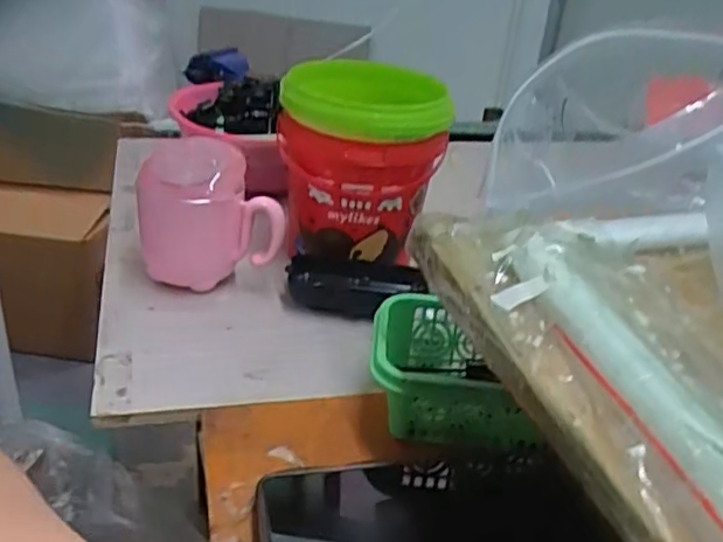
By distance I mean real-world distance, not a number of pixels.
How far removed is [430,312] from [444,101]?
17.3cm

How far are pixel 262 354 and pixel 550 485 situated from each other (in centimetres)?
20.8

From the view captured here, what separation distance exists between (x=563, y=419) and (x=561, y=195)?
23.6 cm

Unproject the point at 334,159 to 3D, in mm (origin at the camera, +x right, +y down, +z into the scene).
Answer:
(-19, -80, 518)

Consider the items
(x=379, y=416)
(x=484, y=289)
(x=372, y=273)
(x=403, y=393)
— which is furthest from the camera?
(x=372, y=273)

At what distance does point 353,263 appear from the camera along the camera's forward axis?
1.876 ft

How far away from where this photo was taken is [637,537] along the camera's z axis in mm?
215

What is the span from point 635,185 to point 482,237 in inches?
5.76

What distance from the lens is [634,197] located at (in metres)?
0.46

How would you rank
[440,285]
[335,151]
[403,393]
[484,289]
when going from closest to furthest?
[484,289], [440,285], [403,393], [335,151]

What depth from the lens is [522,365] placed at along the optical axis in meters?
0.29

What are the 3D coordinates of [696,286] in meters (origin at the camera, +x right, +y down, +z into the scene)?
(0.163, 0.008, 0.351)

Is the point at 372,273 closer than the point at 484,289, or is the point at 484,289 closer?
the point at 484,289

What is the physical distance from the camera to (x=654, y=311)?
1.016 feet

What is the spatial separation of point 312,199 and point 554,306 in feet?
0.93

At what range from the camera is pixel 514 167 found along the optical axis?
0.56 m

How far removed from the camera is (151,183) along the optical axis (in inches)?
20.34

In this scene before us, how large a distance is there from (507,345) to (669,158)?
0.21 metres

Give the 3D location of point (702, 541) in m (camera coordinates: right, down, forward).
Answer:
(0.095, 0.076, 0.202)

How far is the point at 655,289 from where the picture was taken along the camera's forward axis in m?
0.33

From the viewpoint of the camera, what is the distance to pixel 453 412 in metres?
0.41

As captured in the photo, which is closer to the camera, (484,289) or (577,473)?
(577,473)

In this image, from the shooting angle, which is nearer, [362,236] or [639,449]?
[639,449]
